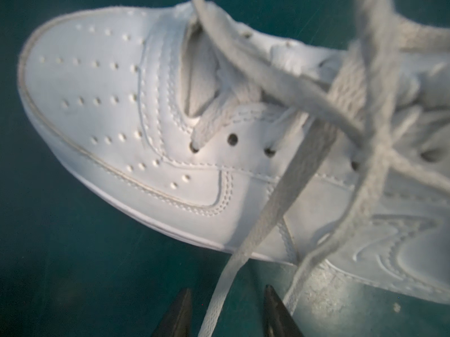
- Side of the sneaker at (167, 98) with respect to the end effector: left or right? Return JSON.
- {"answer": "left"}
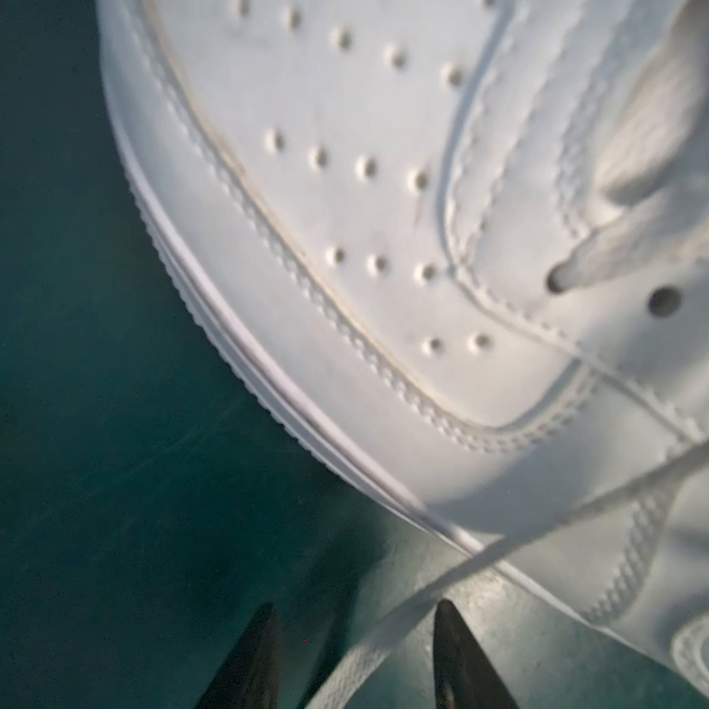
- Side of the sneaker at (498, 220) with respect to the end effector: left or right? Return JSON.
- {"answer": "right"}
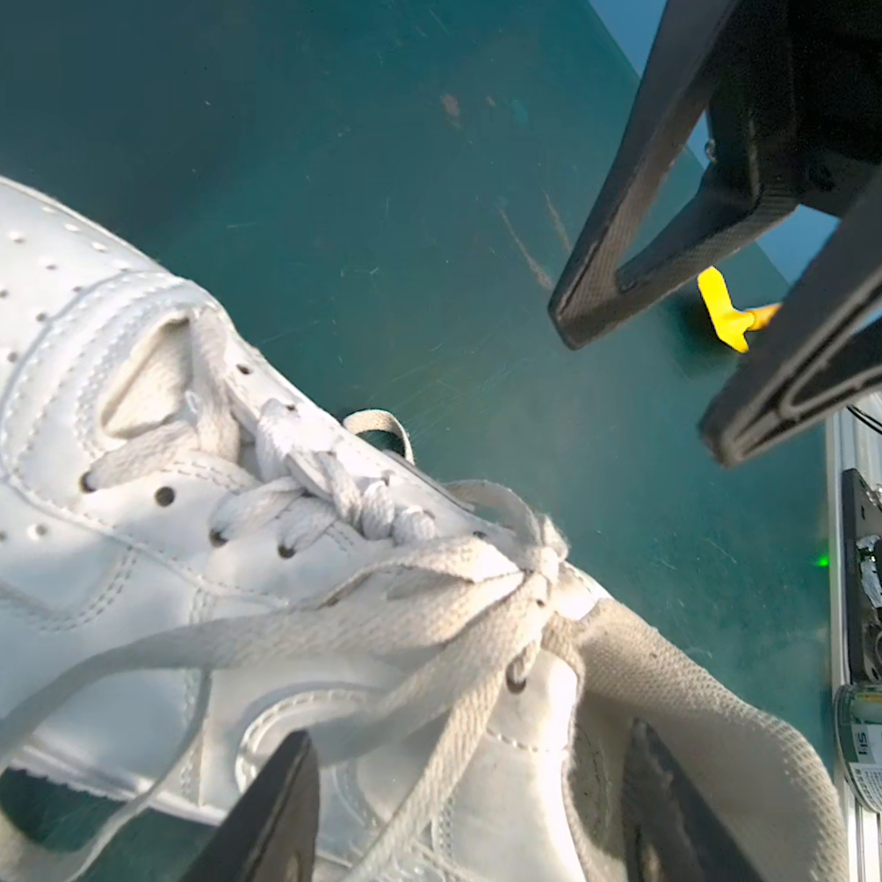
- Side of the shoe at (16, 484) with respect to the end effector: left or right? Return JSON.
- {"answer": "left"}
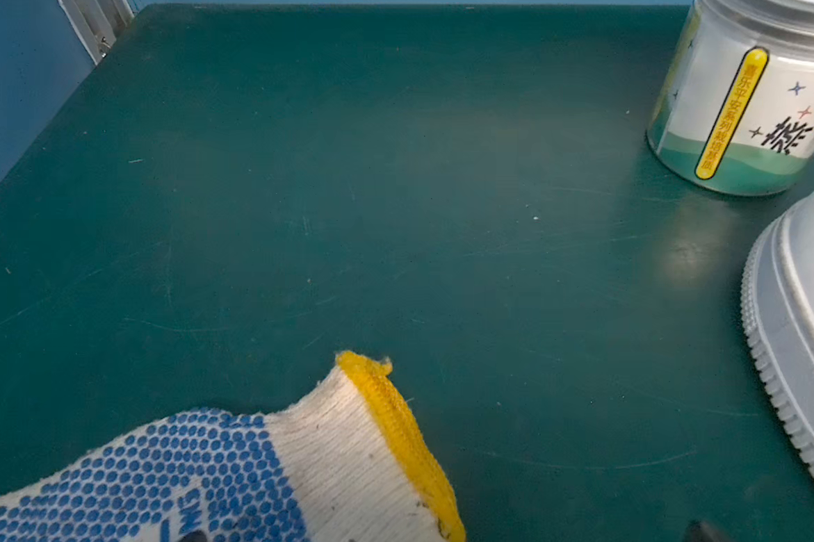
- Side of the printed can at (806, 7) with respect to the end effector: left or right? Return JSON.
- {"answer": "right"}
